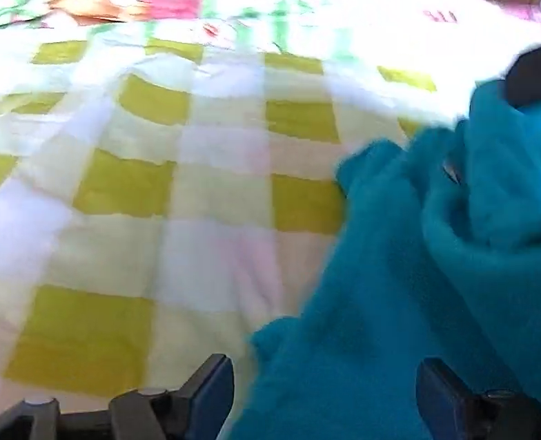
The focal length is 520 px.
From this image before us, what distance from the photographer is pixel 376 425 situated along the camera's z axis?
0.525 ft

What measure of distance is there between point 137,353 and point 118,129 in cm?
17.4

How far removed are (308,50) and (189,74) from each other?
14.4cm

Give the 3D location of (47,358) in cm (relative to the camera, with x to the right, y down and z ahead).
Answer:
(-8.4, 5.0, 17.5)

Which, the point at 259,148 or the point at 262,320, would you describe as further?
the point at 259,148

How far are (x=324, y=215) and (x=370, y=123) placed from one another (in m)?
0.14

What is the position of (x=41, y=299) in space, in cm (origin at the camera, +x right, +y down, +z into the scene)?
(-9.6, 3.2, 19.8)

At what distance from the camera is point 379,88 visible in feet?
1.46

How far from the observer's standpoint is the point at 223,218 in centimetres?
26.7

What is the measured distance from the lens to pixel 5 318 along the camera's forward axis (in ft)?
0.61

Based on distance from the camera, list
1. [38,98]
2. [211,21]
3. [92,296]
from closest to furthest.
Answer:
1. [92,296]
2. [38,98]
3. [211,21]

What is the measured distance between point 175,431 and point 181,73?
35.8cm

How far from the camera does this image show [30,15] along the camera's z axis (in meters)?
0.50

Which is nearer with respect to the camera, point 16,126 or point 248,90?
point 16,126

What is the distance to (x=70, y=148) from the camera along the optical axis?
28.6cm

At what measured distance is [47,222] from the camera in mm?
235

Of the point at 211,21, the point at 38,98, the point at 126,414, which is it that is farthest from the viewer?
the point at 211,21

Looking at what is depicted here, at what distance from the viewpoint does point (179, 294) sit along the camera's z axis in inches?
8.66

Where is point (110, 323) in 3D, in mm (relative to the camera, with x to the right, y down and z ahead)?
(-65, 41, 198)

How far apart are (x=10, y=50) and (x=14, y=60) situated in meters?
0.03

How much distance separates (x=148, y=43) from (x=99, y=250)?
288 millimetres

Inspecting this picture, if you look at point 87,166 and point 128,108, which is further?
point 128,108

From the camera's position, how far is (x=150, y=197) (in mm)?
269
